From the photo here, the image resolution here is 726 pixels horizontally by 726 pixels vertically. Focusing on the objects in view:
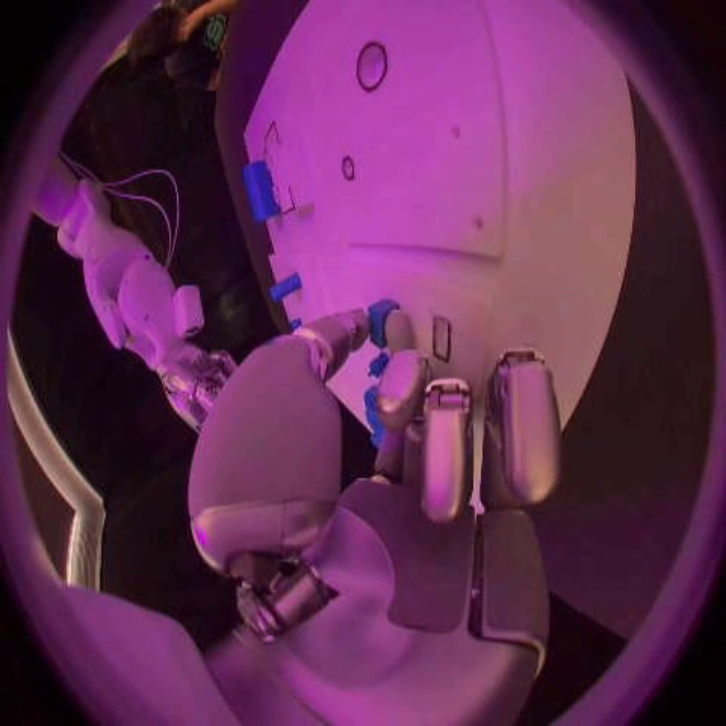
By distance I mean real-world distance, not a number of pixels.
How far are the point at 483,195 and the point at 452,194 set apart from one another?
0.047ft

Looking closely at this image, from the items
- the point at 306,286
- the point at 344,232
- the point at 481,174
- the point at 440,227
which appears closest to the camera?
the point at 481,174

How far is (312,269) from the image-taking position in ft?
0.68

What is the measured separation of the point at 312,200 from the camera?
151 mm

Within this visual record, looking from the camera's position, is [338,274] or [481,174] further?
[338,274]

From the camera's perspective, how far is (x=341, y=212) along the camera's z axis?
0.13 meters

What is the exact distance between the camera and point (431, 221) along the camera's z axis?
8.8 cm

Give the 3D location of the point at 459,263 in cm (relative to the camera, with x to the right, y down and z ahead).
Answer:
(4.5, -3.9, 8.9)

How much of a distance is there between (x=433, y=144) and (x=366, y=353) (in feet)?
0.50

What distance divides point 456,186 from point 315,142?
4.53 inches

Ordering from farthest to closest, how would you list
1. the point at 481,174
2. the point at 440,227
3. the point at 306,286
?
the point at 306,286
the point at 440,227
the point at 481,174

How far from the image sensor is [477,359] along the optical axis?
0.10 metres

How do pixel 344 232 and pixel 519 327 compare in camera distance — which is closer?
pixel 519 327

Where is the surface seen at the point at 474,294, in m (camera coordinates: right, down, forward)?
(0.053, -0.028, 0.090)

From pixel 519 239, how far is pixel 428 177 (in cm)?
4.7

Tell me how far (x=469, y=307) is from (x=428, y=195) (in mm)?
49

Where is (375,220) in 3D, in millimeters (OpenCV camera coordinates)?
(6, -72, 114)

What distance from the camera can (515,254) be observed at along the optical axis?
0.07 meters

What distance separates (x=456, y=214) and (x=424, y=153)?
0.03m

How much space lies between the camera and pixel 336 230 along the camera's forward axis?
147mm

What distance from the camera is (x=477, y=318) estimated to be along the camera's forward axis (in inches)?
3.70

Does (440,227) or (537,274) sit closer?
(537,274)

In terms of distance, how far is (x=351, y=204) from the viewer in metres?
0.12
